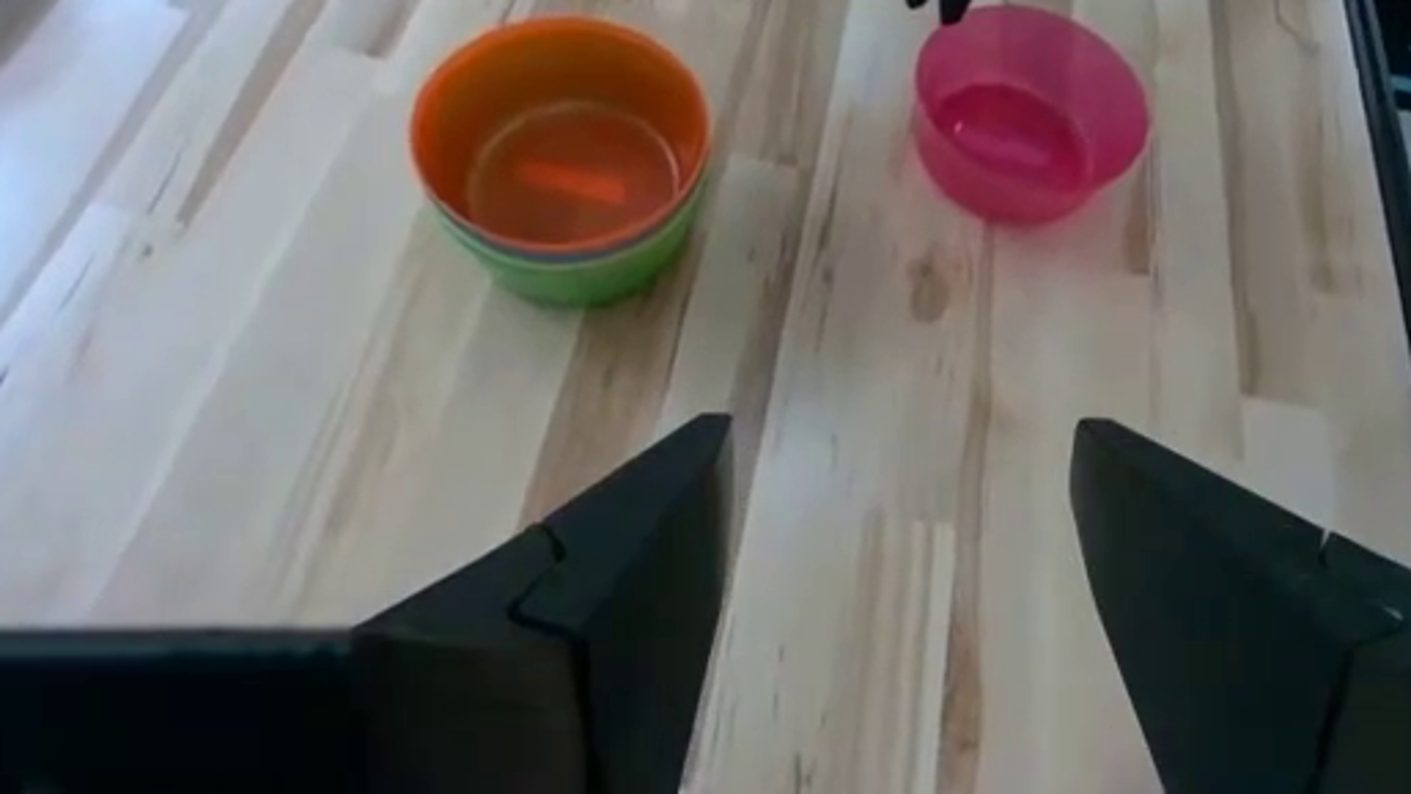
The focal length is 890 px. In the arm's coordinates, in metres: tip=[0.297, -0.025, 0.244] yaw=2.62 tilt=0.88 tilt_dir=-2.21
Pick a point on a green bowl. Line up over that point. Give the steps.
Green bowl: pixel (577, 284)
Going straight down, the gripper lands at: (772, 702)
Error right in the image ~ -0.088 m
Error up in the image ~ 0.156 m
Image right, in the arm's axes = (cos(yaw), sin(yaw)) = (cos(2.62), sin(2.62)) = (-0.867, 0.498)
Image up, in the arm's axes = (-sin(yaw), cos(yaw)) = (-0.498, -0.867)
Move = error right * image right + error up * image up = -0.088 * (-0.867, 0.498) + 0.156 * (-0.498, -0.867) = (-0.001, -0.179) m
Target = tip + move = (0.297, -0.025) + (-0.001, -0.179) = (0.296, -0.204) m
Distance to move = sqrt((-0.001)**2 + (-0.179)**2) = 0.179 m
Lined up already (within 0.02 m)? 0.179 >= 0.02, so no
